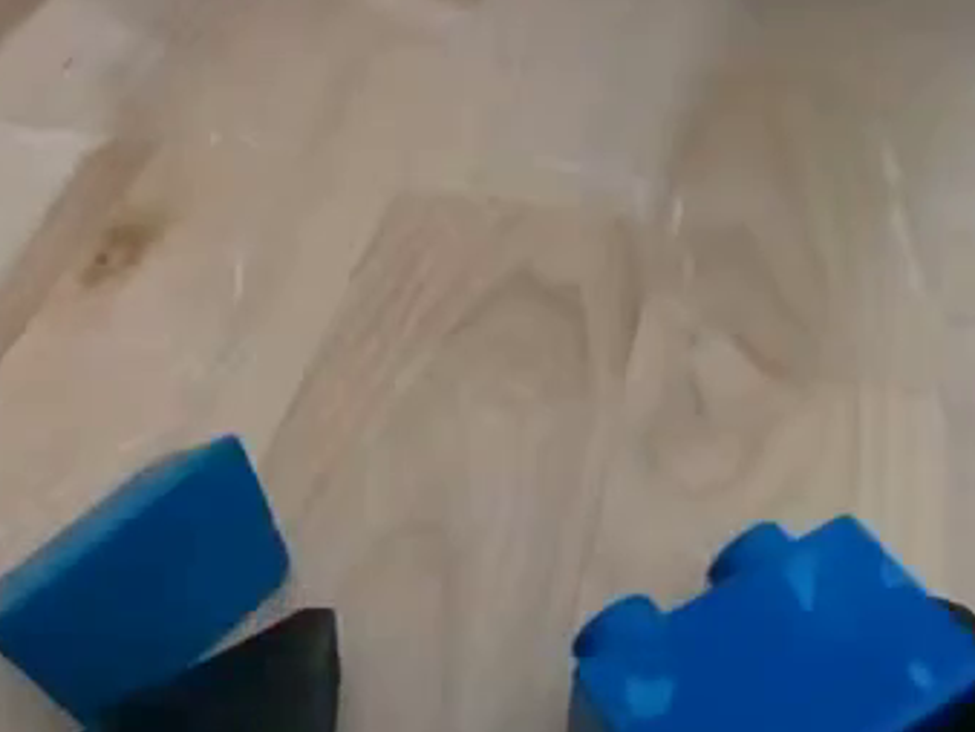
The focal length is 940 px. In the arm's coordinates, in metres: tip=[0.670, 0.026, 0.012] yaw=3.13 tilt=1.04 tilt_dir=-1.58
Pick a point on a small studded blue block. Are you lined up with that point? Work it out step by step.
Small studded blue block: pixel (765, 710)
Going straight down, the gripper lands at: (624, 667)
Offset right in the picture ≈ 0.008 m
Offset up in the picture ≈ -0.020 m
Picture right, in the arm's axes = (cos(yaw), sin(yaw)) = (cos(3.13), sin(3.13)) = (-1.000, 0.012)
Picture up, in the arm's axes = (-sin(yaw), cos(yaw)) = (-0.012, -1.000)
Move = offset right × picture right + offset up × picture up = 0.008 × (-1.000, 0.012) + (-0.020) × (-0.012, -1.000) = (-0.008, 0.020) m
Goal = tip + move = (0.670, 0.026) + (-0.008, 0.020) = (0.662, 0.046) m
Length of the move = √((-0.008)² + 0.020²) = 0.022 m
Lined up (within 0.02 m)? 0.022 ≥ 0.02, so no
